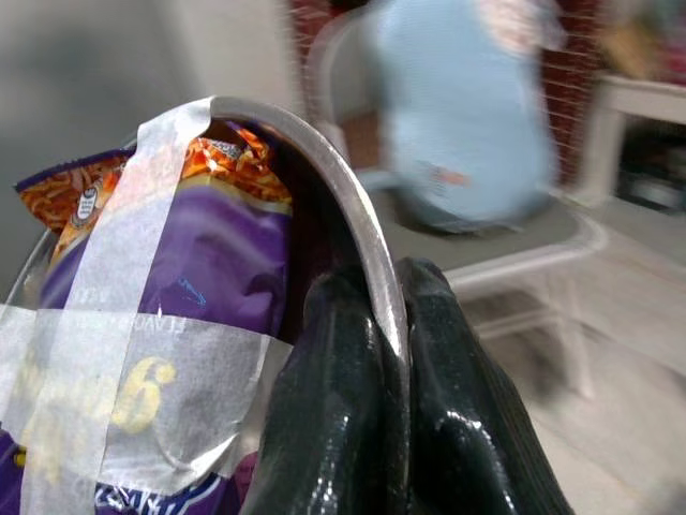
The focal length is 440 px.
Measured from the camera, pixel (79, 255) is 128 mm away.
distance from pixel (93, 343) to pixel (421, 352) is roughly 85 mm
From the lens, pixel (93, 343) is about 108 mm away.
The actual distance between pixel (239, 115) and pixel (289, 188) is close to 25 mm.
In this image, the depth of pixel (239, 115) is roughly 121 mm.
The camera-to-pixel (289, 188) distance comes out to 121 mm.
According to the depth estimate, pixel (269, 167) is 118 mm from the camera.
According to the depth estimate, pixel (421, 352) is 65 mm from the camera.
